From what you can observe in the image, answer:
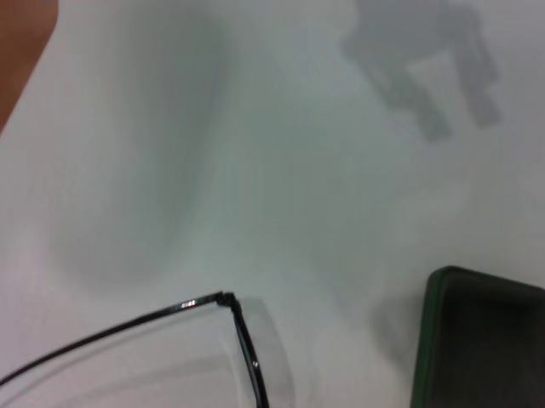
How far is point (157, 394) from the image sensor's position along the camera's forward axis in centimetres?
25.9

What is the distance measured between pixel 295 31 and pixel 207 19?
0.055 metres

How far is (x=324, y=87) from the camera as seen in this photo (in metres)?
0.318

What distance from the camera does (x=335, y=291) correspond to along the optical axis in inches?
11.33

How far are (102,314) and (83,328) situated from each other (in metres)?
0.011

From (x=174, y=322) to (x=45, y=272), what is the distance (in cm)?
7.0

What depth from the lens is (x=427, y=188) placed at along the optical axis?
1.020 feet

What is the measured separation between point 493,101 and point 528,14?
0.082 meters

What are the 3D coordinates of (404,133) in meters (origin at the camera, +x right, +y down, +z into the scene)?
(0.078, -0.044, 0.319)

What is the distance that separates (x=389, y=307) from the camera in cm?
29.0

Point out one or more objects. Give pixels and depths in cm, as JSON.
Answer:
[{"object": "case", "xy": [477, 341], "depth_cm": 28.6}]

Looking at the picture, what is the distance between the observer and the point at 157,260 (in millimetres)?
275

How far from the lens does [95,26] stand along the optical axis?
30.0 cm

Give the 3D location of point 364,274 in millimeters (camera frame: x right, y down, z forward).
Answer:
(49, 39, 292)

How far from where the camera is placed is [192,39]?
1.015 feet
